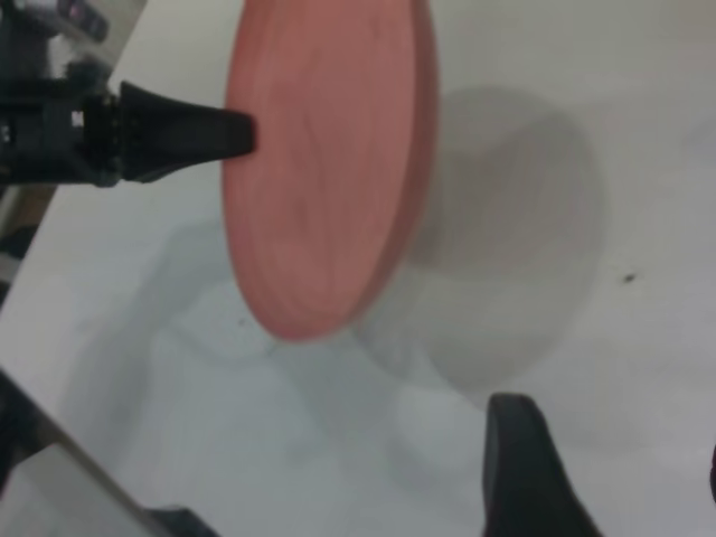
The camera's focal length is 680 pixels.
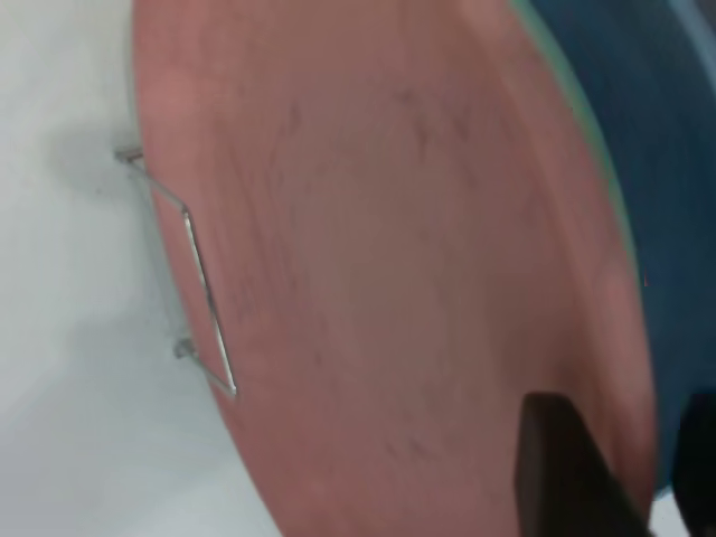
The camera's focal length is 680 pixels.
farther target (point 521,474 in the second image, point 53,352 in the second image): point 53,352 in the second image
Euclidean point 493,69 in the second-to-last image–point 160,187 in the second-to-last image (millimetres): 375
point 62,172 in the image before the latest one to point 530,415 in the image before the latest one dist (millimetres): 308
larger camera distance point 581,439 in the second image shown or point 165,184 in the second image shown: point 165,184 in the second image shown
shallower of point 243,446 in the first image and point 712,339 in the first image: point 712,339 in the first image
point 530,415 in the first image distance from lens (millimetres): 113
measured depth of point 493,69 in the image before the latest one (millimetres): 462
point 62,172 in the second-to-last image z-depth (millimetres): 353
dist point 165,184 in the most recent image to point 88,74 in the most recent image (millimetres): 56
